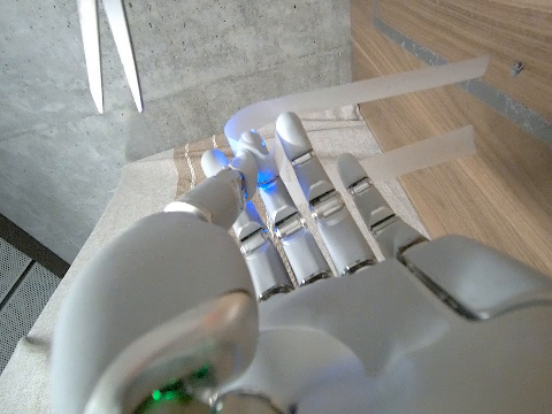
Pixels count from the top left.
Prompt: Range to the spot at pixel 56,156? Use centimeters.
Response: 99.0 centimeters

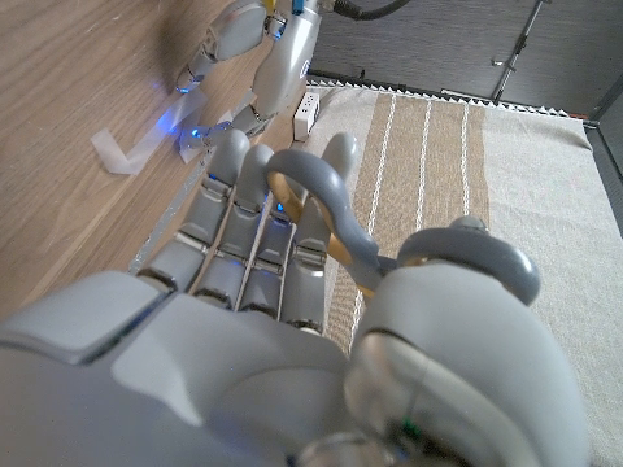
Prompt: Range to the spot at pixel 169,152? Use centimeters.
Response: 35.6 centimeters

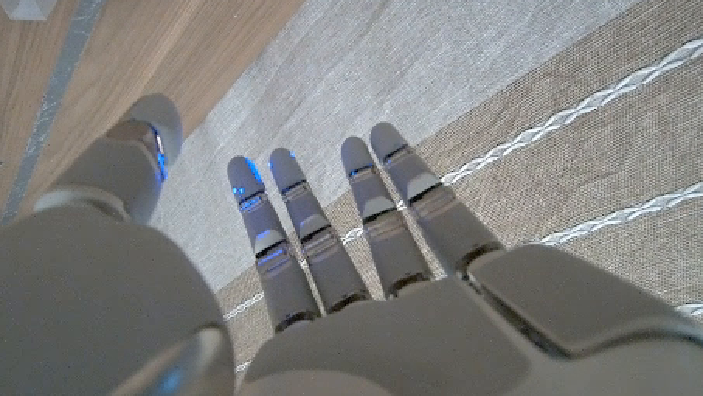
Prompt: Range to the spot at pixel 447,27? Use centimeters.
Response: 39.2 centimeters

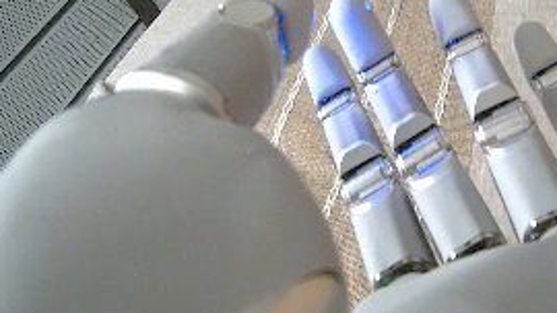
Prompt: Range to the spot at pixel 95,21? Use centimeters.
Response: 163.5 centimeters

